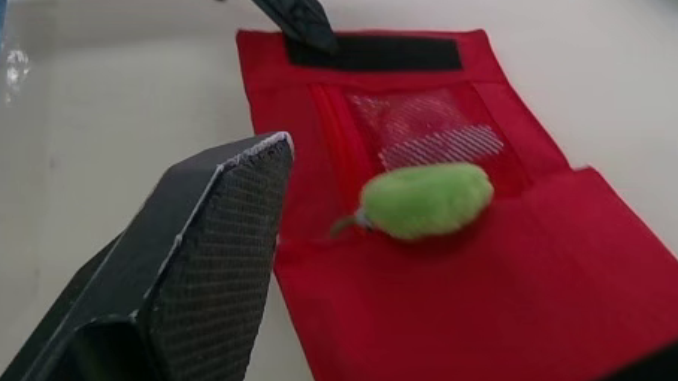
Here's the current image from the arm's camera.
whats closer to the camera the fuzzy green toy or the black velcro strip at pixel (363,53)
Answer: the fuzzy green toy
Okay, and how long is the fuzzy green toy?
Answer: ~70 mm
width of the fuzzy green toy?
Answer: ~37 mm
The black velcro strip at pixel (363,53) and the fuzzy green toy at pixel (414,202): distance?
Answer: ~151 mm
